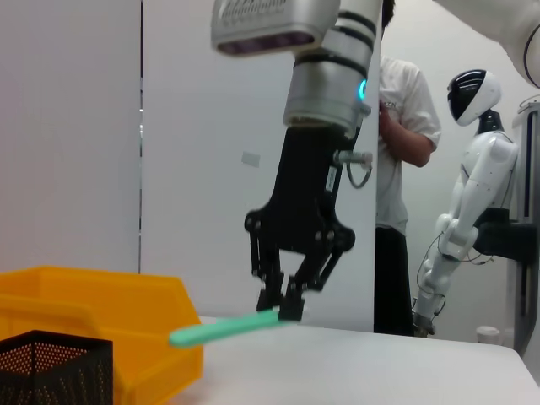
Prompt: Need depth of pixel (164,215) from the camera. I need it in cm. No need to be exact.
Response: About 87 cm.

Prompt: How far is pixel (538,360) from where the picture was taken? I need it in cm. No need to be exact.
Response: About 180 cm.

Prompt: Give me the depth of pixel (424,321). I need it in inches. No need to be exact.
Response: About 74 in.

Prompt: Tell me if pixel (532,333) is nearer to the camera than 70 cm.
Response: No.

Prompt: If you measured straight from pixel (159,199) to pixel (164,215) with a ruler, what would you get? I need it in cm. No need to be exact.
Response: About 3 cm.

